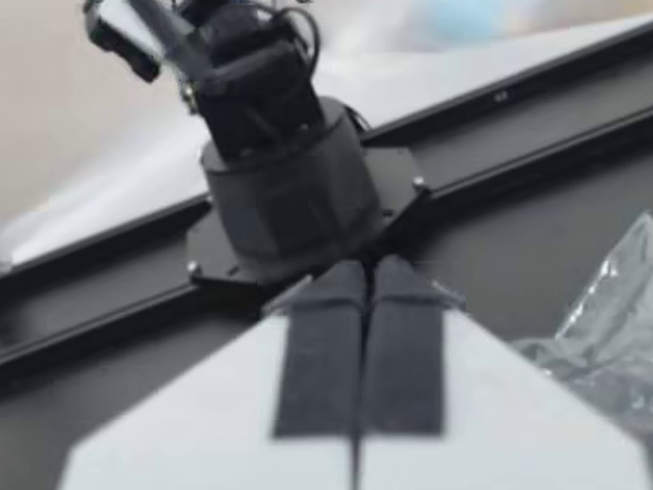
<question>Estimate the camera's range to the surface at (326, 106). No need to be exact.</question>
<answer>Around 85 cm.</answer>
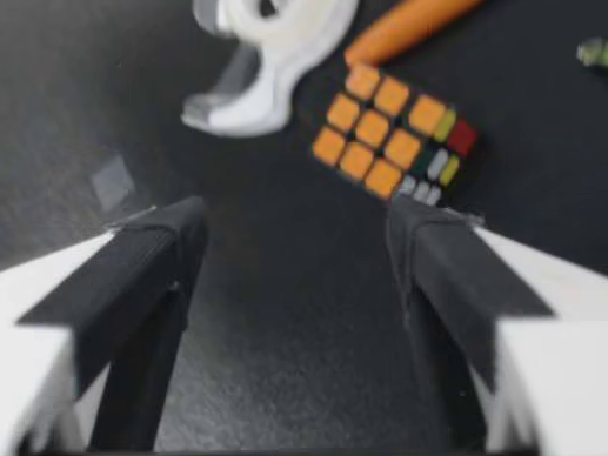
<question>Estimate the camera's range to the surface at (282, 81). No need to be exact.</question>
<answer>Around 28 cm.</answer>
